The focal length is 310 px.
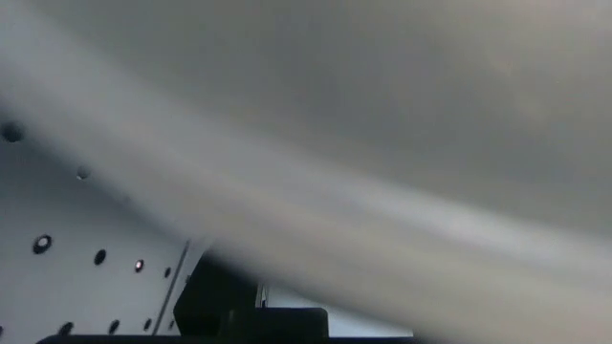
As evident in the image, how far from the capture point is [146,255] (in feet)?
0.443

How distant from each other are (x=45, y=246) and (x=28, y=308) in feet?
0.057

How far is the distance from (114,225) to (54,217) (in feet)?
0.083

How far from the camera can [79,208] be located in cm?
9.7

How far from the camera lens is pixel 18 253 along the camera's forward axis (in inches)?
3.20

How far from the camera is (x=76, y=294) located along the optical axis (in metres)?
0.102

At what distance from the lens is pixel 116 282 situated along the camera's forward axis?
0.120 meters

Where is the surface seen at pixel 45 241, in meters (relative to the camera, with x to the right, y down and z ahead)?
(-0.073, 0.018, 0.088)

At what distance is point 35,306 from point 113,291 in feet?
0.104

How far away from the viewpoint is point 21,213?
0.261 feet

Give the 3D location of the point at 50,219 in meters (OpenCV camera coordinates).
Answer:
(-0.072, 0.012, 0.088)

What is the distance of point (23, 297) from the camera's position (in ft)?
0.278

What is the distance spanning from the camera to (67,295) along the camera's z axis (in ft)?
0.324

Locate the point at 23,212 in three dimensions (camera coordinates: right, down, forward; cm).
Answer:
(-7.3, 0.9, 8.0)

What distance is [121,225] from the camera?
11.8 cm
